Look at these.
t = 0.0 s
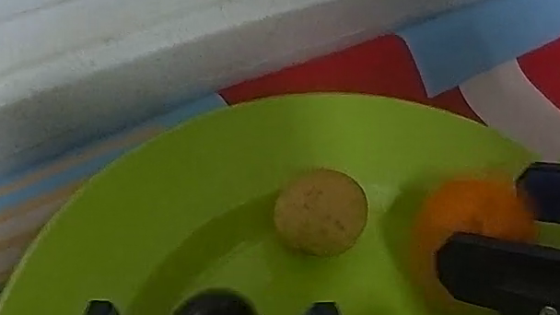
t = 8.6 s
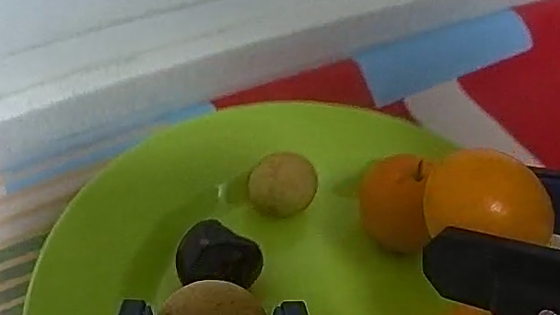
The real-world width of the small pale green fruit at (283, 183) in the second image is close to 0.030 metres.
